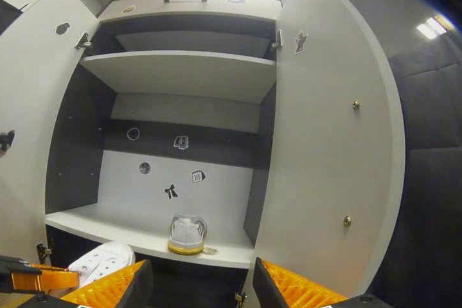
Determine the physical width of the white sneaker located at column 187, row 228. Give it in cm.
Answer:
6.0
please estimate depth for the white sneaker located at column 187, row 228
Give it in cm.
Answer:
33.9
